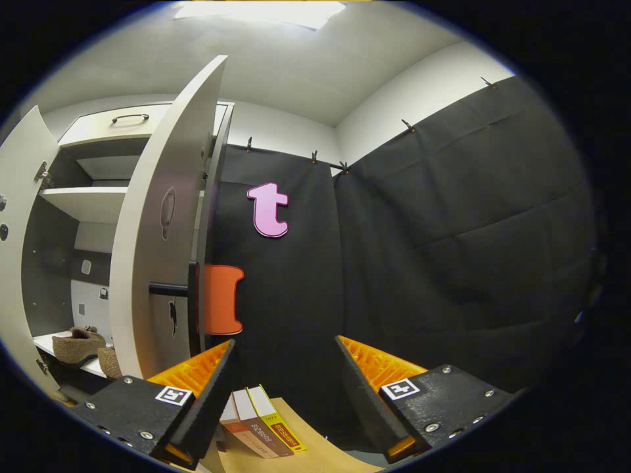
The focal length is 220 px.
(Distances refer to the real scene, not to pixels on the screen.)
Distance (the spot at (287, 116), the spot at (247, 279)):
2.043 m.
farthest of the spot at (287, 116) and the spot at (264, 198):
The spot at (287, 116).
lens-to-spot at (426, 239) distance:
0.706 m.
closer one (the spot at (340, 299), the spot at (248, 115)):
The spot at (340, 299).
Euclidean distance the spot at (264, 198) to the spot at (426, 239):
0.737 m.
